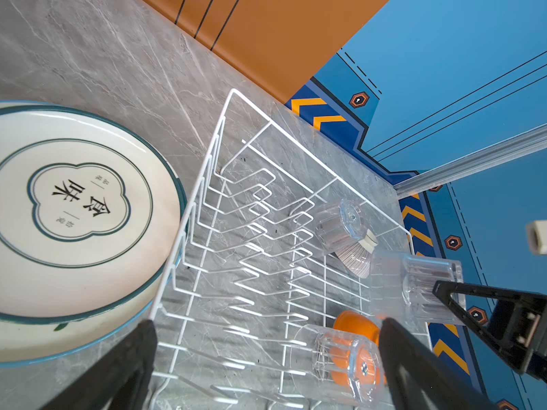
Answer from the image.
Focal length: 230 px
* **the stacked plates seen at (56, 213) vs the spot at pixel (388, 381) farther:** stacked plates seen at (56, 213)
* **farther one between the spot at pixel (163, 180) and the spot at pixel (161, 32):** spot at pixel (161, 32)
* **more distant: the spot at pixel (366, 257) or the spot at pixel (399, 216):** spot at pixel (399, 216)
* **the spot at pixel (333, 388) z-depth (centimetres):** 27.8
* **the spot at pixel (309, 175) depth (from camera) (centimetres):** 52.2
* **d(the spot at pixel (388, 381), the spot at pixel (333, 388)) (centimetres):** 23.3
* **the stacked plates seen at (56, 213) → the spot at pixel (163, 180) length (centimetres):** 9.6
